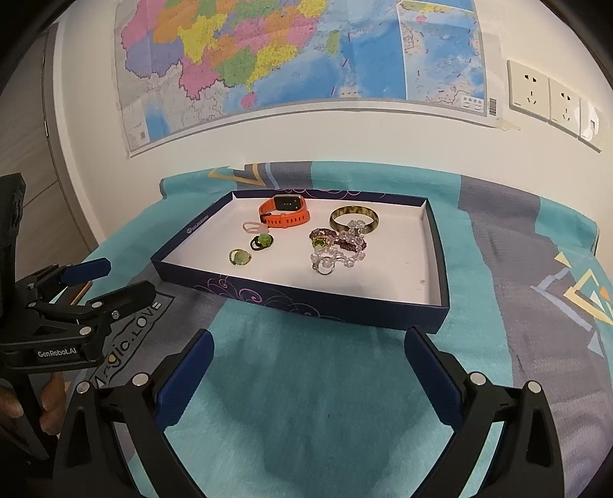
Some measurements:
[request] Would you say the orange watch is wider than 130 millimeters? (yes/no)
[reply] no
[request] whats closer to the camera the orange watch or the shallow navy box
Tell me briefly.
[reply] The shallow navy box sits closer.
